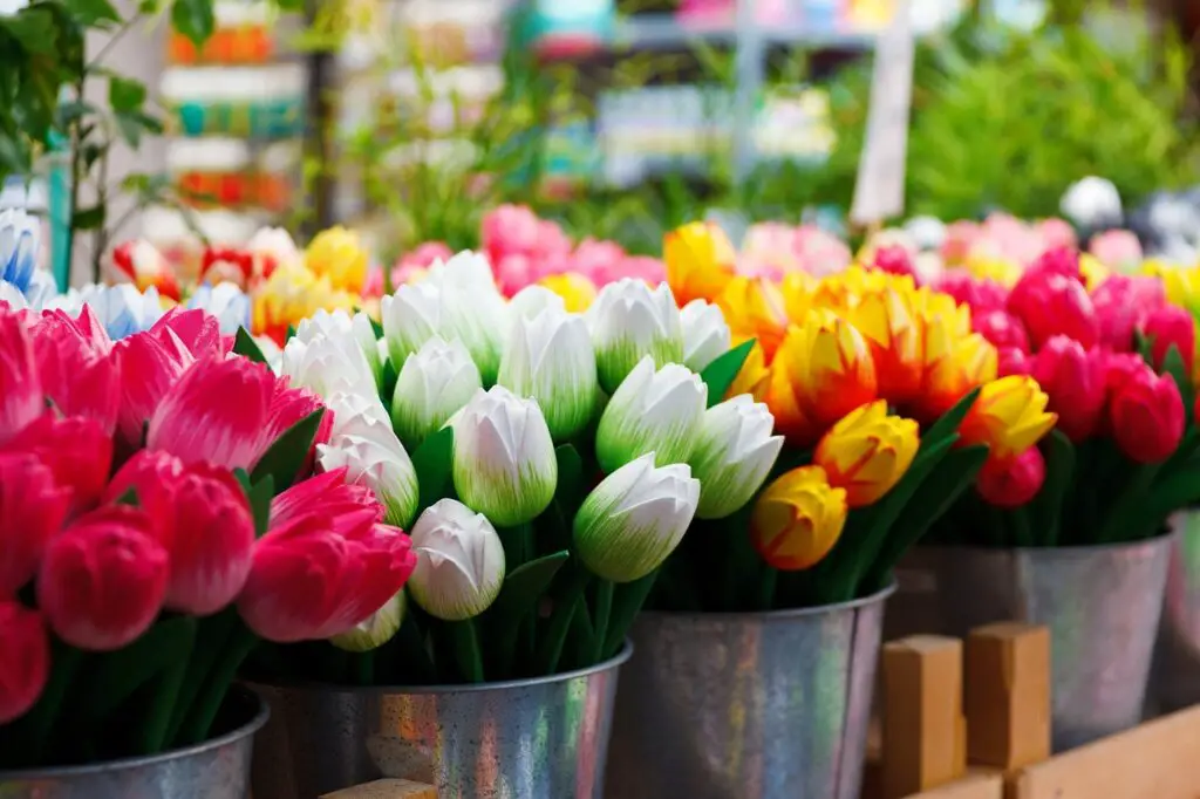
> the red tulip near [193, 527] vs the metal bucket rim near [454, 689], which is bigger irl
The metal bucket rim.
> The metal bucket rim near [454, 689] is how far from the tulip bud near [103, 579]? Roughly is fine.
Around 0.25 metres.
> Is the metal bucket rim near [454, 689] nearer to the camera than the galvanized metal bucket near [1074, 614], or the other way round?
The metal bucket rim.
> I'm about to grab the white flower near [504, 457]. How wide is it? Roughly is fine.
Around 0.05 metres.
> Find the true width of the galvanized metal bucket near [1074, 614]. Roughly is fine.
Around 0.16 metres.
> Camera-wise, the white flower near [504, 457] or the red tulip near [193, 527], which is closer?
The red tulip.
